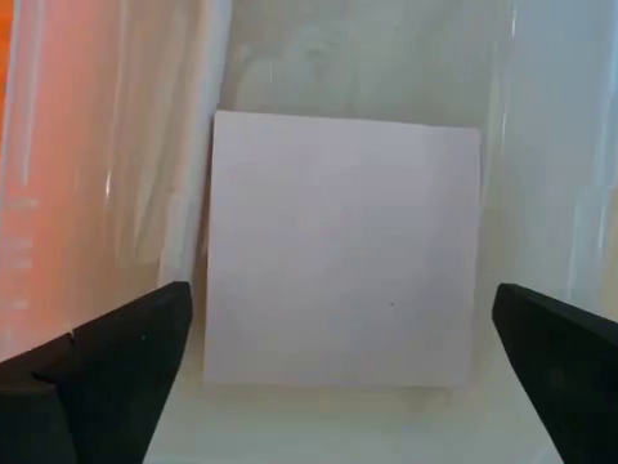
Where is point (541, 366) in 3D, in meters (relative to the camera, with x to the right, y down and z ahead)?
(0.049, 0.028, 0.087)

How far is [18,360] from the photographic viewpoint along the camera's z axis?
0.07 meters

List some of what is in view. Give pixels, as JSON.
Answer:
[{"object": "clear plastic case", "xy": [556, 193]}]

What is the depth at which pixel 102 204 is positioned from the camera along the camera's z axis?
12.4 cm

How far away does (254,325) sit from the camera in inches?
4.63

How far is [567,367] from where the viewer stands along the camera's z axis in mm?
80

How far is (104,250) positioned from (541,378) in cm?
11.9

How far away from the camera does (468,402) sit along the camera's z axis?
0.13m

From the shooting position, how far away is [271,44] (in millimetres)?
129

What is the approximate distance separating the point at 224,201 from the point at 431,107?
0.232 ft

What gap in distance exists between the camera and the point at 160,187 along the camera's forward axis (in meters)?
0.12

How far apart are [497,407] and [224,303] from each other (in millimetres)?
92

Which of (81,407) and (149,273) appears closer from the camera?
(81,407)

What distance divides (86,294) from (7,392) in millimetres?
78

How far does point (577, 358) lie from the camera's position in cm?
7.8

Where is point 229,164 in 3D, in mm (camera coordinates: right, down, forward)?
(-22, -19, 118)

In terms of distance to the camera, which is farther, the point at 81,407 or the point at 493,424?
the point at 493,424
